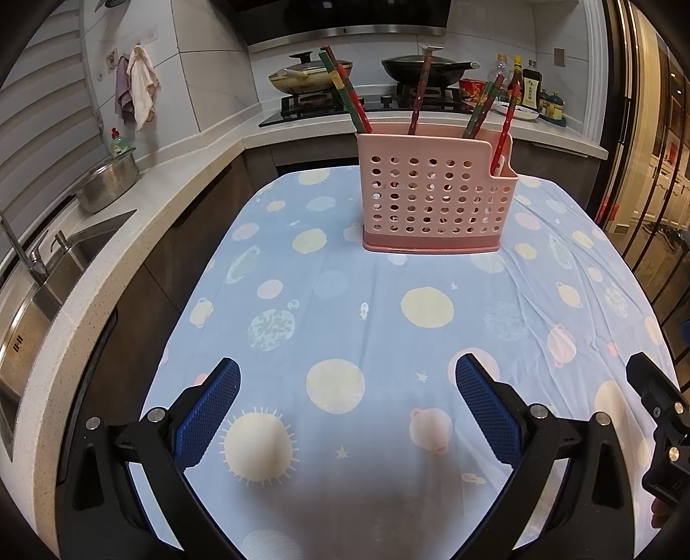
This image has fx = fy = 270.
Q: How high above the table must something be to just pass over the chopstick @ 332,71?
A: 8.8 in
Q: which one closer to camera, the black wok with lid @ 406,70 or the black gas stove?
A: The black wok with lid
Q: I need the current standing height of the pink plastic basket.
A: 5.6 in
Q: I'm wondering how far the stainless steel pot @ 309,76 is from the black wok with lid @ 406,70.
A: 13.2 in
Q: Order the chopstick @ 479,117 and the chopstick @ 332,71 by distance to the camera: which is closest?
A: The chopstick @ 332,71
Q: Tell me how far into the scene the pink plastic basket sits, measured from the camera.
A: 10.1 in
